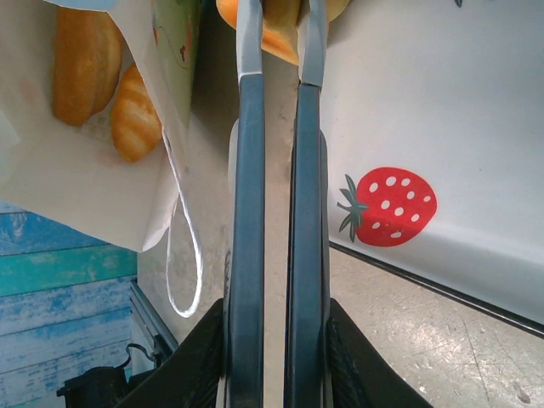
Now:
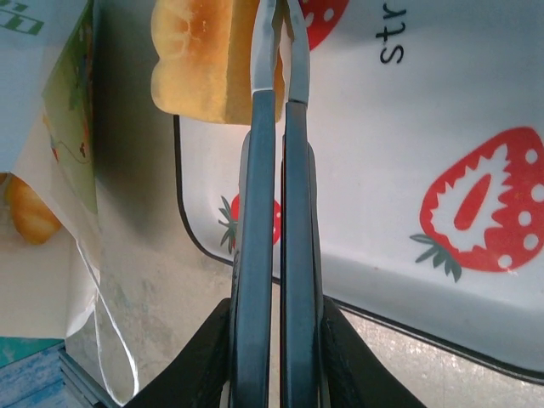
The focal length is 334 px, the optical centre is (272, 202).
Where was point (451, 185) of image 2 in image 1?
out of view
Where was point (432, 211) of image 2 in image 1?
out of view
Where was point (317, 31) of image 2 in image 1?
out of view
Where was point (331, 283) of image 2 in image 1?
[459, 256]
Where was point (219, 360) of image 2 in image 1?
on the gripper
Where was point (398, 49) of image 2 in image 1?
out of view
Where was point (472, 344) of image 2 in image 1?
out of view
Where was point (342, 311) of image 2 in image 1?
[468, 292]
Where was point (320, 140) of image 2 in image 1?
[486, 73]
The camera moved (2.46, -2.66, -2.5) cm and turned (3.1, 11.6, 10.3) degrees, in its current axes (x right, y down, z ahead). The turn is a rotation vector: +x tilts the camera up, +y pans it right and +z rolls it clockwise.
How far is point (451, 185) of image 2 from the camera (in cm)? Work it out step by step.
In image 1: out of view, so can't triangulate
Estimated depth ≈ 14.4 cm
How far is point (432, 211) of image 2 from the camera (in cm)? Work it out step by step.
In image 1: out of view, so can't triangulate
Estimated depth ≈ 15.1 cm
